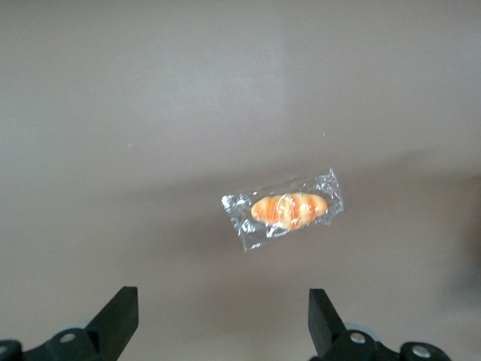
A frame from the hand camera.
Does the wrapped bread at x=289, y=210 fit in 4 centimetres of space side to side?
nope
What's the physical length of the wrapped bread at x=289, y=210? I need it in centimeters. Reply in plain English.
close to 20.5 centimetres
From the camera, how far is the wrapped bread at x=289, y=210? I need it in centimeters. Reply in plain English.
Roughly 51.2 centimetres.
